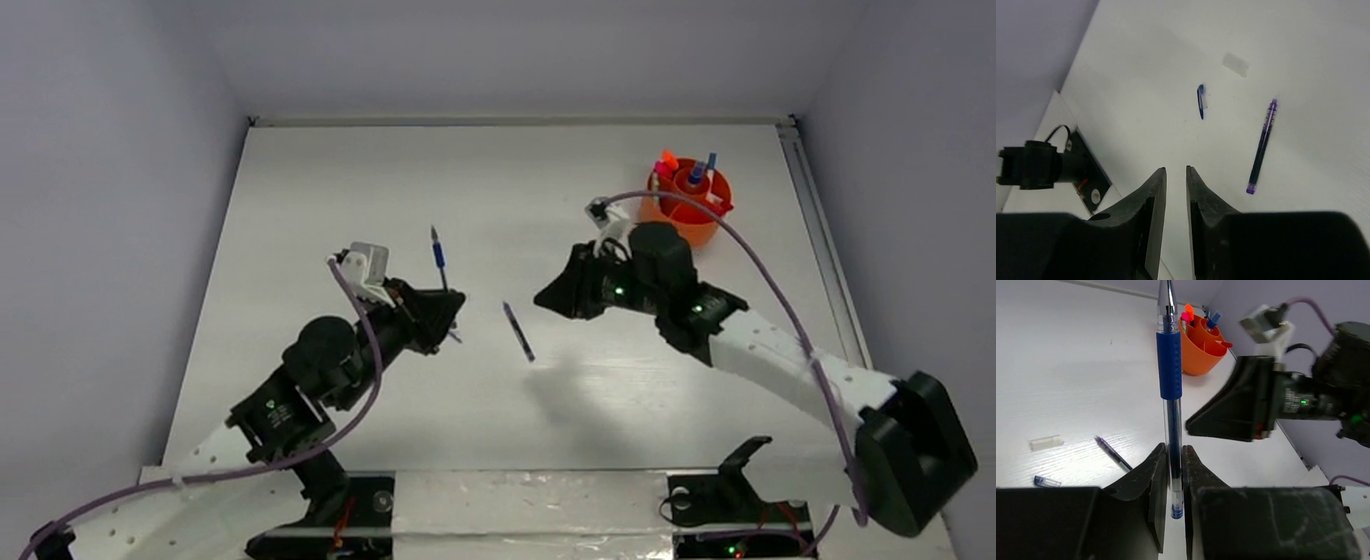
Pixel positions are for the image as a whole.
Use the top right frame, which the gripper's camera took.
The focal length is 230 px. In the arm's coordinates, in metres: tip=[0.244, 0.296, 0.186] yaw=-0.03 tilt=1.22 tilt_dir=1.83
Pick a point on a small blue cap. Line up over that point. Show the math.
Small blue cap: pixel (1202, 99)
Spot straight below the gripper: (1263, 182)
Offset right in the image ≈ -0.076 m
Offset up in the image ≈ 0.122 m
Image right, in the arm's axes = (cos(yaw), sin(yaw)) = (cos(-0.03), sin(-0.03)) = (1.000, -0.030)
Image up, in the arm's axes = (-sin(yaw), cos(yaw)) = (0.030, 1.000)
Move = offset right × image right + offset up × image up = -0.076 × (1.000, -0.030) + 0.122 × (0.030, 1.000) = (-0.072, 0.124) m
New position = tip + move = (0.244, 0.296) + (-0.072, 0.124) = (0.172, 0.420) m
Length of the move = √((-0.072)² + 0.124²) = 0.143 m
Lined up already (within 0.02 m)? 0.143 ≥ 0.02, so no
